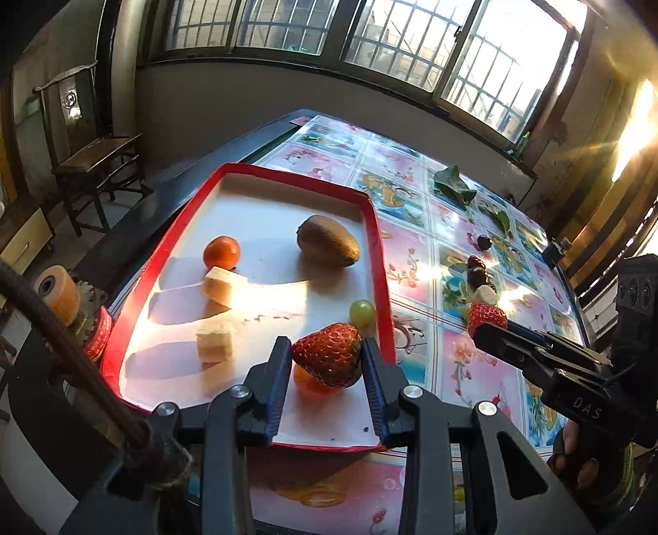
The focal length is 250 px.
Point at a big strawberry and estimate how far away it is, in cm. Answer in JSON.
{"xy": [328, 360], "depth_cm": 10.7}
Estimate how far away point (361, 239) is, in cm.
29.1
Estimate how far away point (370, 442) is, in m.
0.153
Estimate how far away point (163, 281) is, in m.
0.186
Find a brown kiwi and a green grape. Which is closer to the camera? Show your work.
Brown kiwi: pixel (328, 246), depth ≈ 22.4 cm
Green grape: pixel (362, 313), depth ≈ 20.3 cm
Comparison: 20.3 < 22.4
Answer: green grape
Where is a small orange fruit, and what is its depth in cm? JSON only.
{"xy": [221, 251], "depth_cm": 19.3}
